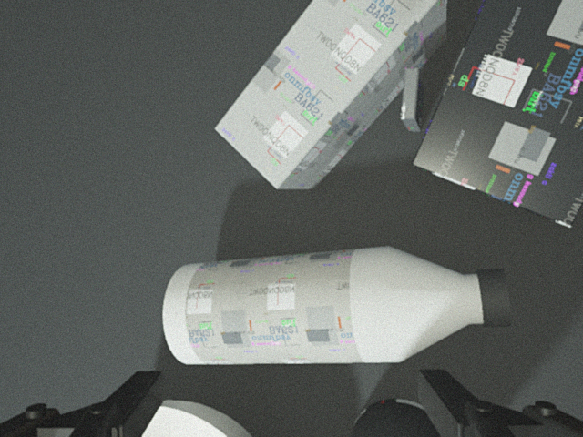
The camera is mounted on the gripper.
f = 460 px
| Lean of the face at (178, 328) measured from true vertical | 88 degrees |
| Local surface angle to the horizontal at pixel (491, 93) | 0 degrees |
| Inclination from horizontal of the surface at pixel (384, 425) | 90 degrees |
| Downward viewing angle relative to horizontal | 71 degrees |
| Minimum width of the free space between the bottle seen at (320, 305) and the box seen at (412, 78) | 2.7 in |
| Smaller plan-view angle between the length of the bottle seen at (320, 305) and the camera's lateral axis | 8 degrees |
